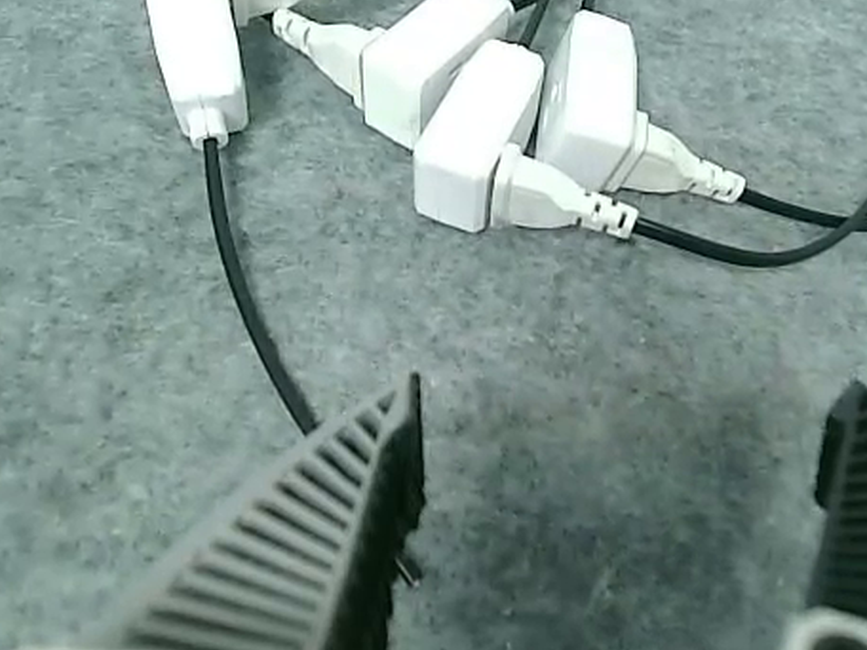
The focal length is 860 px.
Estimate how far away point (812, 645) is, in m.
0.072
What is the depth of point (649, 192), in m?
0.216
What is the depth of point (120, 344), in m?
0.184
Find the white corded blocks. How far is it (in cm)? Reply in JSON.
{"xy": [478, 122], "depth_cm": 19.4}
